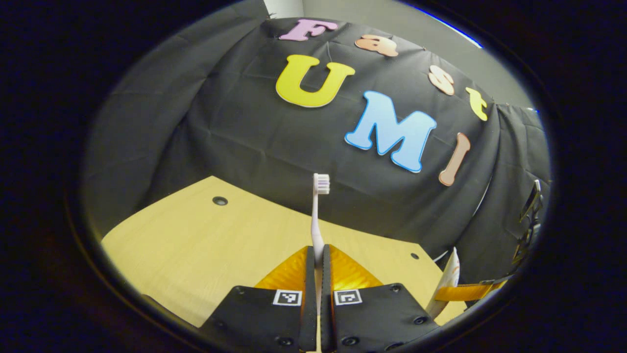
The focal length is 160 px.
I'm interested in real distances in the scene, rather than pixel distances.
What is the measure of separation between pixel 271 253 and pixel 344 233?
14.74 inches

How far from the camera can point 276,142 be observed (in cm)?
63.3

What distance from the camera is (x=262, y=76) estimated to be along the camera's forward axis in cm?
52.4

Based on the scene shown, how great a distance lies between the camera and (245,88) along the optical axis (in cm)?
54.3

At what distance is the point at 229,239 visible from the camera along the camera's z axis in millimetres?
357

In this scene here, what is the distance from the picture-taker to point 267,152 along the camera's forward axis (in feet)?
2.12

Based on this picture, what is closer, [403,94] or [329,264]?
[329,264]

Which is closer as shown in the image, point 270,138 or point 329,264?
point 329,264

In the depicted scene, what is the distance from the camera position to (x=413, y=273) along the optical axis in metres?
0.45

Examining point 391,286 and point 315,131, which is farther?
point 315,131

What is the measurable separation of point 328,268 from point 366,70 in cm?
78.5

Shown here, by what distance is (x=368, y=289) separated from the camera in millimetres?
62

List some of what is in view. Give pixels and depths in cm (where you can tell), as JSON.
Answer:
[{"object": "pale wooden desktop", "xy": [205, 245], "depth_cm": 29.1}, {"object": "slim white toothbrush", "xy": [315, 219]}]

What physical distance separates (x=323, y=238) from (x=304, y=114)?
56.1 cm

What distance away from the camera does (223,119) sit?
595mm

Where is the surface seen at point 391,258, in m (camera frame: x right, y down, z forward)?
(0.329, 0.373, 0.548)

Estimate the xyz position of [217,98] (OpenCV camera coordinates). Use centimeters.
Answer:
(-47.8, -46.5, 55.6)

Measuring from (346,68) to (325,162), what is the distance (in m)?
0.50
